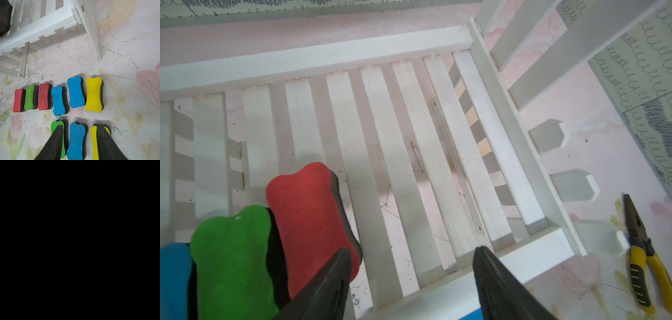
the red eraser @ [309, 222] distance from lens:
10.5cm.
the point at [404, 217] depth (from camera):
13.1cm.
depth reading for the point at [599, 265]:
28.2cm.
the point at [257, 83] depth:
14.1cm.
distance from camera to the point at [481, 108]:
16.9cm.
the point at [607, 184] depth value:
32.4cm.
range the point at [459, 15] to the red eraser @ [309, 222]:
45.6cm.
